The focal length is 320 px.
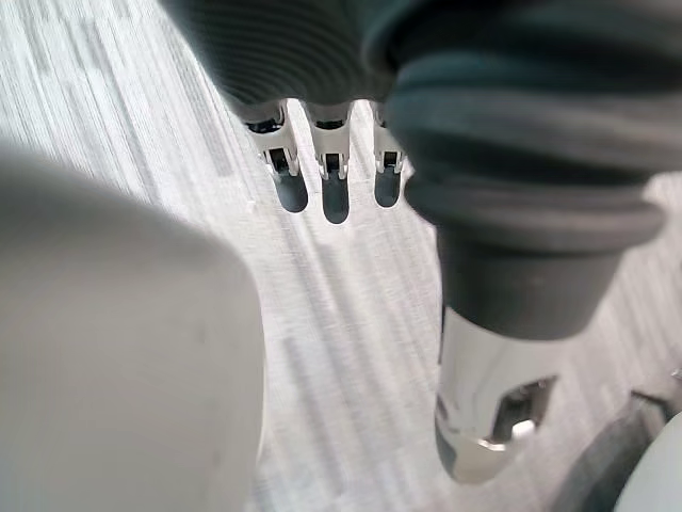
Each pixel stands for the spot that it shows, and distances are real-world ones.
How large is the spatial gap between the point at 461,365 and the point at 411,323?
0.69m

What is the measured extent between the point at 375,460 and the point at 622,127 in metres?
0.72

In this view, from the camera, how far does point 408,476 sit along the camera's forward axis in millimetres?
665

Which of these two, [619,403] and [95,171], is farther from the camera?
[619,403]

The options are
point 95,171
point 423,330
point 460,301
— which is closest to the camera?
point 460,301

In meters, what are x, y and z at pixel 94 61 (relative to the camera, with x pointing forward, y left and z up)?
(0.544, 0.435, 0.346)

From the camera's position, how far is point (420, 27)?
0.05m

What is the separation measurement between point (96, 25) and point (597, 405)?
1.58 meters

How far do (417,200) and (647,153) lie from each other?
3.3 centimetres

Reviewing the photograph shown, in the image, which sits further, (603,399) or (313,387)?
(603,399)

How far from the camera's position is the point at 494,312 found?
0.06 meters

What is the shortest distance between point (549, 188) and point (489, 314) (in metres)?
0.02

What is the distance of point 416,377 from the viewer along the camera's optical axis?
2.370 ft

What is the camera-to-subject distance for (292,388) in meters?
0.59

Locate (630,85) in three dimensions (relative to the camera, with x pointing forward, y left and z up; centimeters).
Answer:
(4.2, -3.6, 2.3)

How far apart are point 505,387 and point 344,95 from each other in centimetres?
7.5

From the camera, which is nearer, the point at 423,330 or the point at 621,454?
the point at 423,330

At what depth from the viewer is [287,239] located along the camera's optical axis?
0.64 metres

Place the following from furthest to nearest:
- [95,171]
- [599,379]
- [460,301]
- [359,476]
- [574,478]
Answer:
1. [599,379]
2. [574,478]
3. [359,476]
4. [95,171]
5. [460,301]

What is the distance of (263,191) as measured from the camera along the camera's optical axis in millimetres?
641

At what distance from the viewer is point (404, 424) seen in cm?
68.5

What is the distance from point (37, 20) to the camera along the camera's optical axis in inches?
20.11

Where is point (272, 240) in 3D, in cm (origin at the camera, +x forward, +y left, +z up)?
(63.0, 15.5, 5.0)
